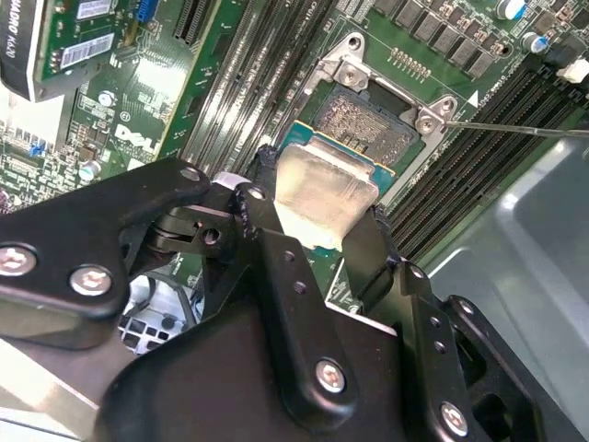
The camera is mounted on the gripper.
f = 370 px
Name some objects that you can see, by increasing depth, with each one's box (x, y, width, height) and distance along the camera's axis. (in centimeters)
1. white plastic connector: [557, 58, 32, 26]; 15.2 cm
2. silver capacitor: [521, 32, 28, 21]; 15.6 cm
3. black memory slot: [174, 0, 39, 45]; 15.9 cm
4. green motherboard: [0, 0, 589, 220]; 16.8 cm
5. silver capacitor: [78, 160, 23, 22]; 19.9 cm
6. black memory slot: [389, 56, 198, 205]; 19.9 cm
7. blue connector: [29, 141, 17, 16]; 20.0 cm

